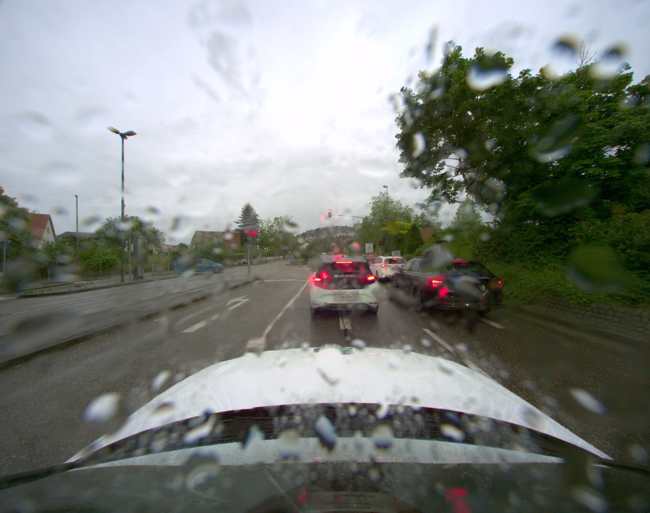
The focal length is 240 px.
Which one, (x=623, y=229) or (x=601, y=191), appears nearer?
(x=623, y=229)

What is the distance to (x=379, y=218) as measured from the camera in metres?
52.1

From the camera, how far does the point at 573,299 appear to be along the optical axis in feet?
19.1

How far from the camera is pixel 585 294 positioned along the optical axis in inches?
226

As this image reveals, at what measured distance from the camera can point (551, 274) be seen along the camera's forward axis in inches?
273

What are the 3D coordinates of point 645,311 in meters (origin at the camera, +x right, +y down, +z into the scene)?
(5.93, 1.06, 4.57)

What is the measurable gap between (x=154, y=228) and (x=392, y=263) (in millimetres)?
77589

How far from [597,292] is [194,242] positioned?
83.8 meters

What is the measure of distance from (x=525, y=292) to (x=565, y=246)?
2.31m

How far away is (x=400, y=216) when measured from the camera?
57655 mm

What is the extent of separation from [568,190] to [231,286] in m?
13.4

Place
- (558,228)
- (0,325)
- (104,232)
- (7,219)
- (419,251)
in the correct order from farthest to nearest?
(104,232)
(7,219)
(419,251)
(558,228)
(0,325)

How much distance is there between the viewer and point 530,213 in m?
8.50

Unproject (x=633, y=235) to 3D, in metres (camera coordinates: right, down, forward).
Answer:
(7.51, -0.47, 6.02)

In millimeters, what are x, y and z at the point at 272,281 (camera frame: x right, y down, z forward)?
(-3327, 1555, 14286)

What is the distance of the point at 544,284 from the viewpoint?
22.6 feet

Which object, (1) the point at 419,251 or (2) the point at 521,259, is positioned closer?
(2) the point at 521,259

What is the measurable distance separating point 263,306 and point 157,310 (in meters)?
2.78

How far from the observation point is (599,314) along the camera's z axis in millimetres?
5235

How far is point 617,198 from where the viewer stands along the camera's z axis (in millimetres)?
7497

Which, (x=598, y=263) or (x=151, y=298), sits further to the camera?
(x=151, y=298)

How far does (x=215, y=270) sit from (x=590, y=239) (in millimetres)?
26180

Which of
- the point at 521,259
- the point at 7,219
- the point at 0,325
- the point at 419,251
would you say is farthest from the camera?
the point at 7,219
